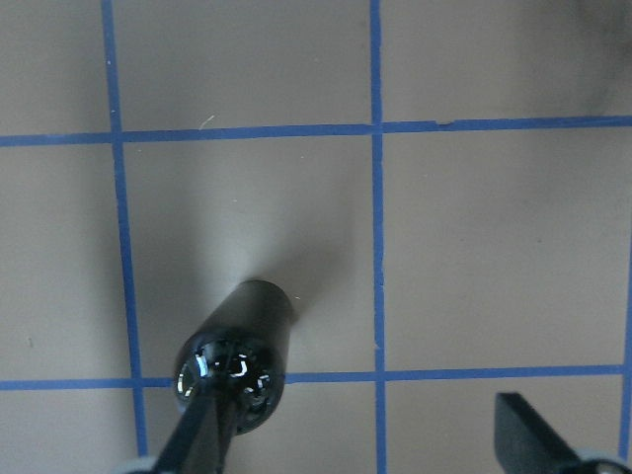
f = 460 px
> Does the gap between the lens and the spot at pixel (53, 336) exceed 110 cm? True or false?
false
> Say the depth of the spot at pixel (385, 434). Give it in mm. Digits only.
455
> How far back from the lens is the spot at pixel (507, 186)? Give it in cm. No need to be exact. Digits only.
42
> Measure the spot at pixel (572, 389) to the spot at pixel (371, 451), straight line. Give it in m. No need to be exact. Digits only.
0.21
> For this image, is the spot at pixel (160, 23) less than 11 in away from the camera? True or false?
false
